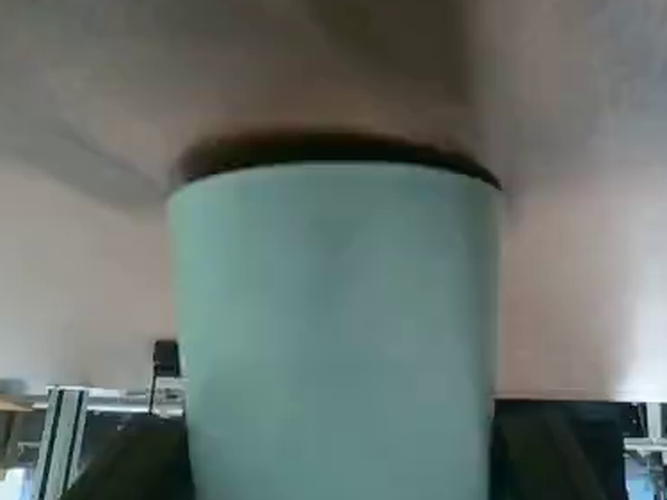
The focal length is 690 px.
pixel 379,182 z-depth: 4.4 in
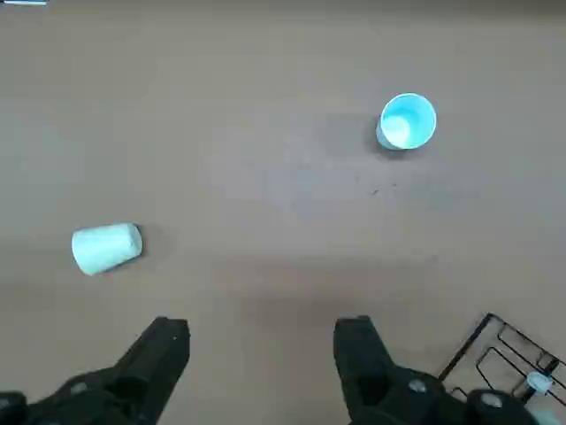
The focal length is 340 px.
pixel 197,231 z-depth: 22.9 in
